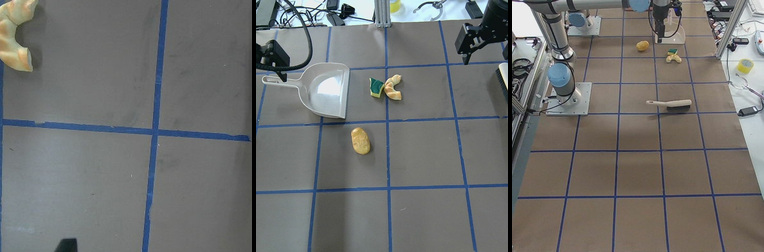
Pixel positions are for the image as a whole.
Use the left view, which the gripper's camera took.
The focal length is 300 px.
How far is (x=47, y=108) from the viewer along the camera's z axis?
0.474 meters

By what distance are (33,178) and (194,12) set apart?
14.17 inches

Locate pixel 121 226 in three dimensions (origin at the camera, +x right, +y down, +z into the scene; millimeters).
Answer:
(-7, 167, 490)

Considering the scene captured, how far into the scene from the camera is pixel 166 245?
0.490 m

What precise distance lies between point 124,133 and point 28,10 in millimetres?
228

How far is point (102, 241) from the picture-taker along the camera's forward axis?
1.619 feet

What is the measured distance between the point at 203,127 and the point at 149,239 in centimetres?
20.6

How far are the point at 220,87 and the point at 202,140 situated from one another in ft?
0.285

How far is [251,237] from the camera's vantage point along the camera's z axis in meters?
0.484

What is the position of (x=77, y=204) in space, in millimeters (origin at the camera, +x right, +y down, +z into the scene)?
(-79, 128, 488)

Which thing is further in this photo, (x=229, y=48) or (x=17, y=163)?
(x=17, y=163)

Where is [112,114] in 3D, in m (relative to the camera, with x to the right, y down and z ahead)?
(-0.020, -0.017, 0.470)

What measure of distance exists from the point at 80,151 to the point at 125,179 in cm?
8.4

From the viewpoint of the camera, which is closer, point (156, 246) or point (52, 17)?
point (52, 17)

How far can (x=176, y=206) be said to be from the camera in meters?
0.482

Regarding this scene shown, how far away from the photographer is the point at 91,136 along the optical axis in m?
0.475

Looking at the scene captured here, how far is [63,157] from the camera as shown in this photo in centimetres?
48.1

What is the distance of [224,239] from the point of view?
19.12 inches

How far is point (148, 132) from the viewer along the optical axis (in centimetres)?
47.1

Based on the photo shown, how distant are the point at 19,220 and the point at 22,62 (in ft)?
0.827
